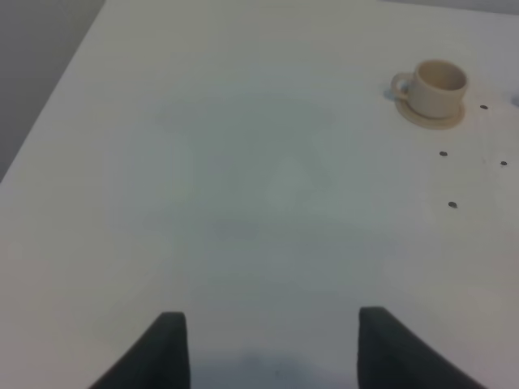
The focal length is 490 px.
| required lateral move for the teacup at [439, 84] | right |
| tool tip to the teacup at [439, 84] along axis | 34.7 centimeters |
